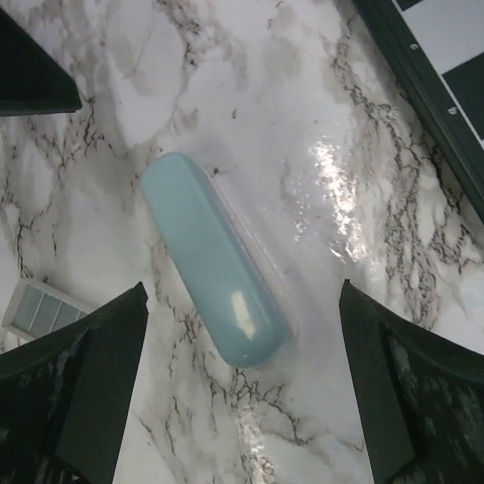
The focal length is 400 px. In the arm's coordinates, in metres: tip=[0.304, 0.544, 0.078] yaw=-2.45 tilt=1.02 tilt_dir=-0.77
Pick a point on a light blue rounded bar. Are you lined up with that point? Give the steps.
Light blue rounded bar: at (246, 323)
Going straight down, the gripper lands at: (247, 296)
Gap right in the picture ≈ 0.000 m
Gap up in the picture ≈ -0.011 m
Picture right, in the arm's axes = (cos(yaw), sin(yaw)) = (cos(-2.45), sin(-2.45)) = (-0.770, -0.638)
Picture up, in the arm's axes = (-sin(yaw), cos(yaw)) = (0.638, -0.770)
Move = gap right · picture right + gap up · picture up = 0.000 · (-0.770, -0.638) + (-0.011) · (0.638, -0.770) = (-0.007, 0.008) m
New position = tip + move = (0.304, 0.544) + (-0.007, 0.008) = (0.297, 0.552) m
Distance to move = √((-0.007)² + 0.008²) = 0.011 m
Lined up (within 0.02 m)? 0.011 < 0.02, so yes
